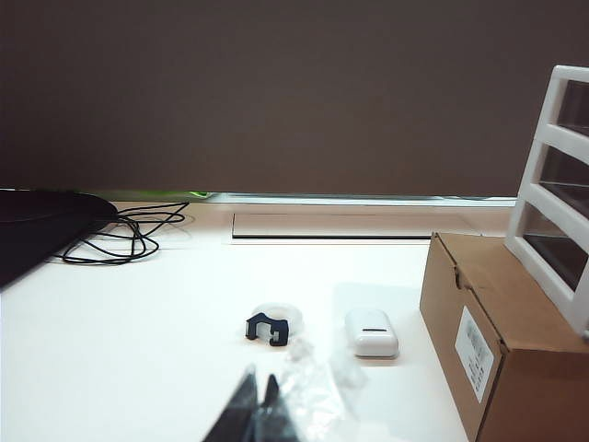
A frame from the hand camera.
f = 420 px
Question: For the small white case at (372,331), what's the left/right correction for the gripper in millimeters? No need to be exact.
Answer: 68 mm to the right.

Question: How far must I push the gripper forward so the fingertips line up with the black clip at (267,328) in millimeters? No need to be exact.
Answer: About 225 mm.

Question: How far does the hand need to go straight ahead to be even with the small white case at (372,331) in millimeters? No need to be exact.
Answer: About 207 mm.

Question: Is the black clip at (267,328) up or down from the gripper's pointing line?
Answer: Down.

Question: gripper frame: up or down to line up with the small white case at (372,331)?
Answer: Down.

